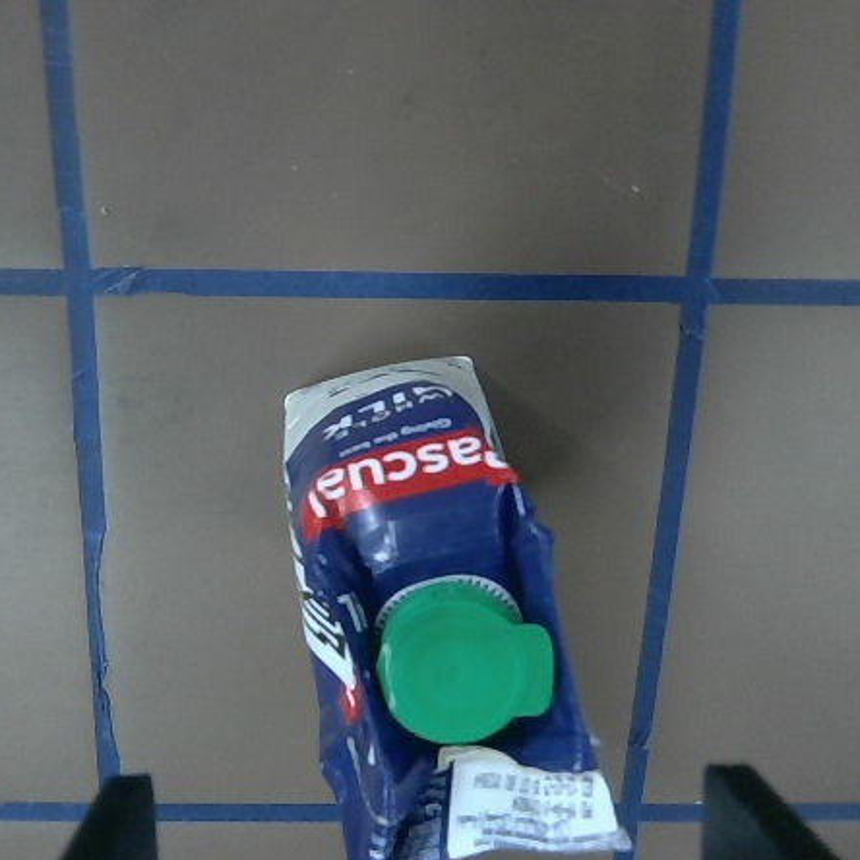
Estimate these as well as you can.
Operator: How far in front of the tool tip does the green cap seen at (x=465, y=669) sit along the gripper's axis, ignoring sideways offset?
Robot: 0.017 m
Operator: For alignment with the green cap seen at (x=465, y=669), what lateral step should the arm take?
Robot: right 0.009 m
